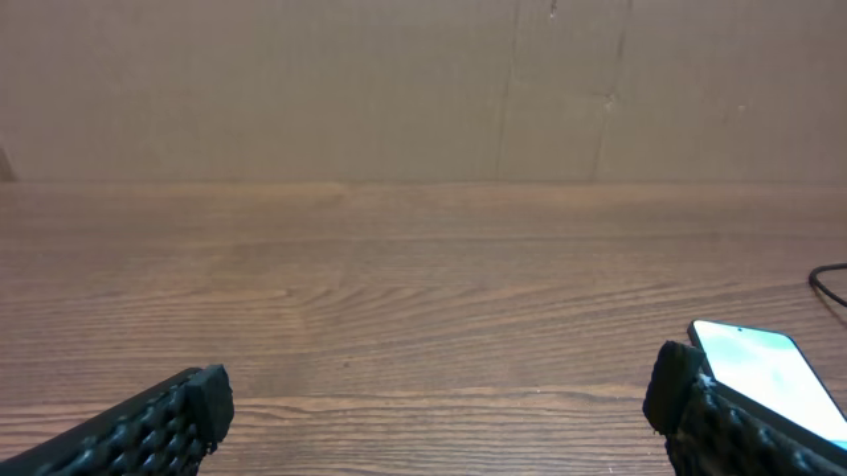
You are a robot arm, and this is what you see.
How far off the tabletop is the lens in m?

Approximately 0.249 meters

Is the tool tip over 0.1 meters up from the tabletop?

Yes

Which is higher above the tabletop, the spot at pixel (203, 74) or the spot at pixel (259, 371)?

The spot at pixel (203, 74)

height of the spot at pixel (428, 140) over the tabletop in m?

Approximately 0.061 meters

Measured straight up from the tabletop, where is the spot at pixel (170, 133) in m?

Approximately 0.070 meters

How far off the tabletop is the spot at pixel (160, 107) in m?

Approximately 0.105 meters

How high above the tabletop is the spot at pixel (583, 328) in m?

Approximately 0.000 meters

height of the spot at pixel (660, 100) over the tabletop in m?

Approximately 0.119 meters

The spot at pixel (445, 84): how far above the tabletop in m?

Approximately 0.136 meters

